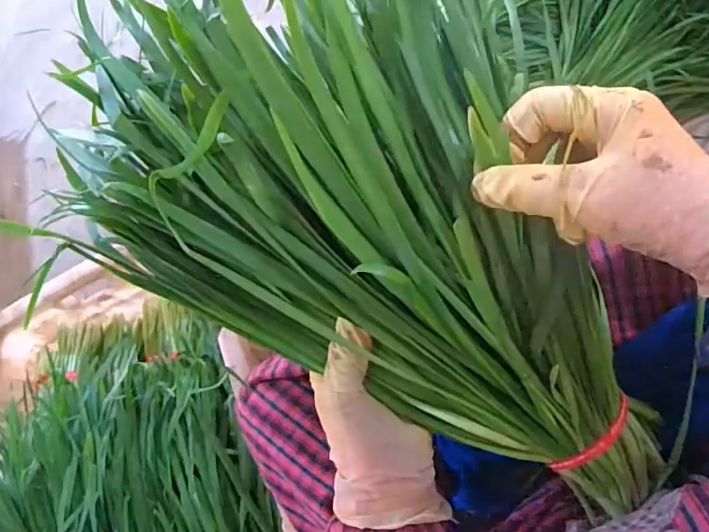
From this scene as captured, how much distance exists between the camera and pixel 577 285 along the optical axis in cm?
30.0

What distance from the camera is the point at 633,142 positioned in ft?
0.69

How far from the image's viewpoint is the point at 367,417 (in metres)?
0.32

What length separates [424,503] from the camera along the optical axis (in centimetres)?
33.6

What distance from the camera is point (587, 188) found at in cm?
21.8

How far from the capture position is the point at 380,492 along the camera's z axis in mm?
321

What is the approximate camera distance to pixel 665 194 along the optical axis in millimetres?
205

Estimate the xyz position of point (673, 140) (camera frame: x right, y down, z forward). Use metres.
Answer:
(0.139, -0.051, 0.209)

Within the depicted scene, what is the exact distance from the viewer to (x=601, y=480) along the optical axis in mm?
344

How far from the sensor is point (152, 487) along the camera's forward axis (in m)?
0.57
